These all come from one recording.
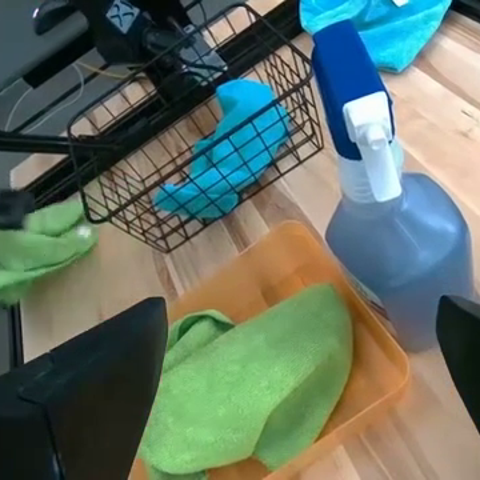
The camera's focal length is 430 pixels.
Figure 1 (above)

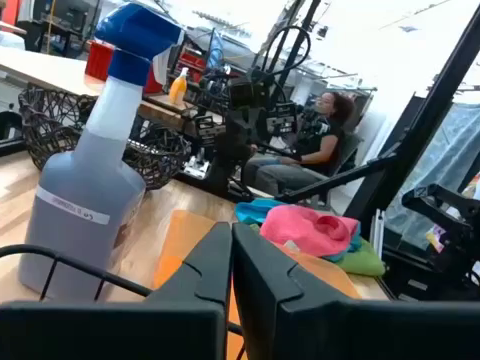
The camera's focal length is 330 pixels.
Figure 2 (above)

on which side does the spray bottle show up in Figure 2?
left
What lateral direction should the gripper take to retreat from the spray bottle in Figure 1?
left
